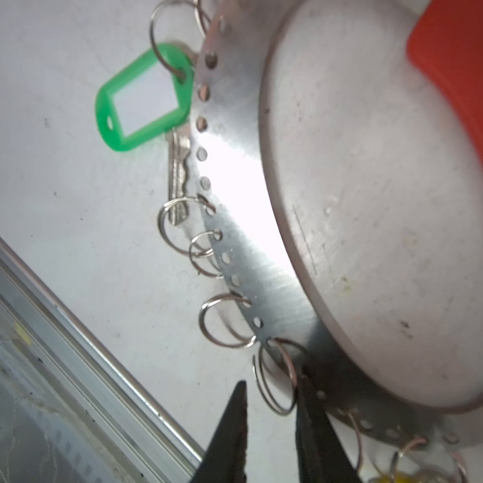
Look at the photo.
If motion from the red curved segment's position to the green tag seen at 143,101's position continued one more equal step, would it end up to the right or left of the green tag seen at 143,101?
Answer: left
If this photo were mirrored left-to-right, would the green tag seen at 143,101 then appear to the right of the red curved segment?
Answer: yes
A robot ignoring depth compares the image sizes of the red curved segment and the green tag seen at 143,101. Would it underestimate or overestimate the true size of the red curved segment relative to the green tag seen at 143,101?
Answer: overestimate
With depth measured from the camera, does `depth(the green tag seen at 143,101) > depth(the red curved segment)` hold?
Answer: yes
